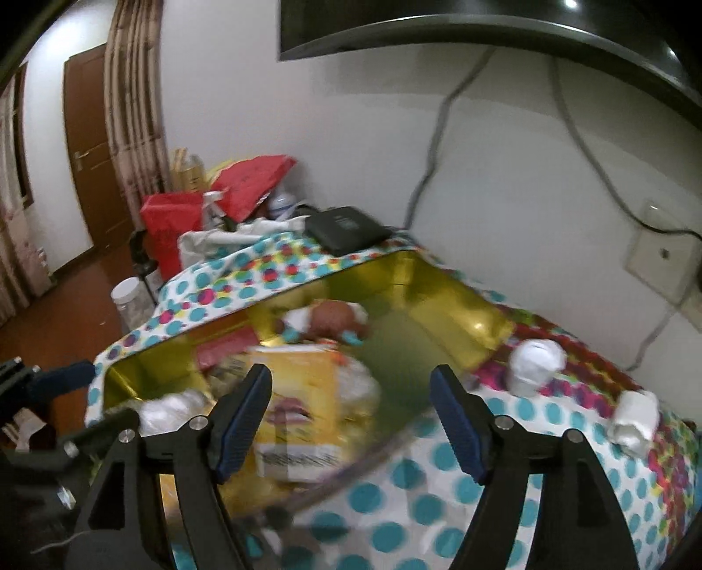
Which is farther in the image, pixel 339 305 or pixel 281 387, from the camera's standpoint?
pixel 339 305

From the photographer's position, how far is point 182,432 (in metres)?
0.062

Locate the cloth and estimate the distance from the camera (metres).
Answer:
[438, 482], 0.154 metres

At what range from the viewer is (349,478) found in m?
0.161

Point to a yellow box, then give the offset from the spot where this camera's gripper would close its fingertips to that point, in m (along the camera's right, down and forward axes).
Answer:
[302, 394], offset (-0.028, 0.017, 0.013)

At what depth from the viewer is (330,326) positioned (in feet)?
0.654

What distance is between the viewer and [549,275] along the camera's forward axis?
0.862 ft

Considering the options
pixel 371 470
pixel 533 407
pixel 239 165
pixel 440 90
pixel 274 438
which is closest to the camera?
pixel 274 438

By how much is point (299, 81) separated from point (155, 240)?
41.1cm

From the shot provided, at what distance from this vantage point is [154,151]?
5.442 feet

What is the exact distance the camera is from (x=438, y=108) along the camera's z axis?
267mm

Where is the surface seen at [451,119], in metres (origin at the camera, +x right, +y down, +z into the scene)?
(0.126, -0.223, 0.264)

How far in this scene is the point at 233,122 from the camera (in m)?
0.655

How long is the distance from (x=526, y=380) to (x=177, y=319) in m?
0.376

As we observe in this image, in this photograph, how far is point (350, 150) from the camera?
0.409 m

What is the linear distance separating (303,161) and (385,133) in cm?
22.3

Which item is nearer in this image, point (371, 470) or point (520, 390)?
point (371, 470)

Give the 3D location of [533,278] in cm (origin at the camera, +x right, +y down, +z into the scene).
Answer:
(23.0, -2.5, 28.2)

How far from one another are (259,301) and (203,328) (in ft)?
0.184
